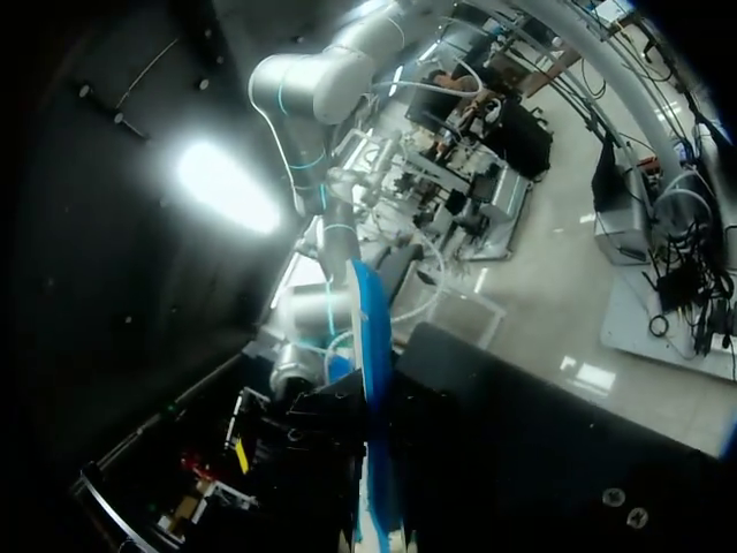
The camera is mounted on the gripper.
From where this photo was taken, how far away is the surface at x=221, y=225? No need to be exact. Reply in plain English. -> In camera coordinates, the surface at x=221, y=225 has a depth of 3.05 m.
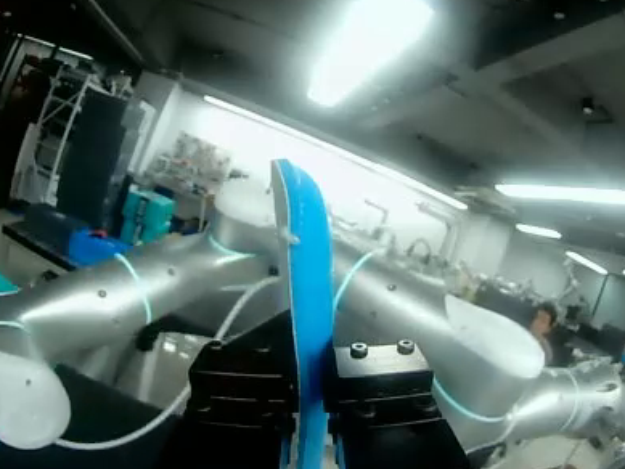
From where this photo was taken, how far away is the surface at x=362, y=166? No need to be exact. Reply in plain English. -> In camera coordinates, the surface at x=362, y=166 has a depth of 5.52 m.
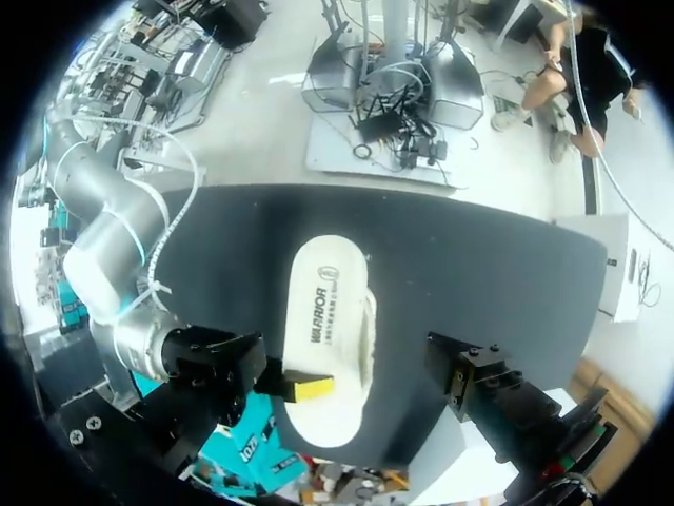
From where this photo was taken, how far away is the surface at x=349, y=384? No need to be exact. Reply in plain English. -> In camera coordinates, the surface at x=349, y=384 has a depth of 0.19 m.
